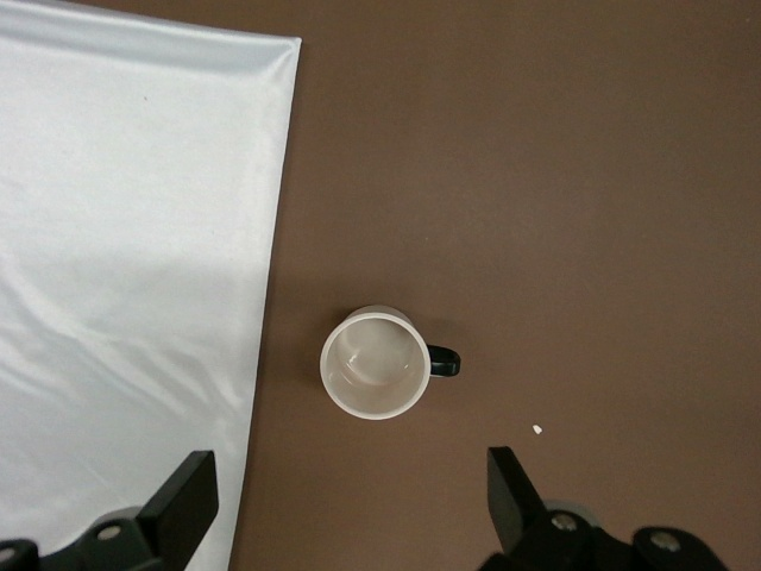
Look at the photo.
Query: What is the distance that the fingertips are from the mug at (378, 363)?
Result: 0.318 metres
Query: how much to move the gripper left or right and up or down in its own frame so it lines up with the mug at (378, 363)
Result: 0.009 metres right; 0.056 metres down
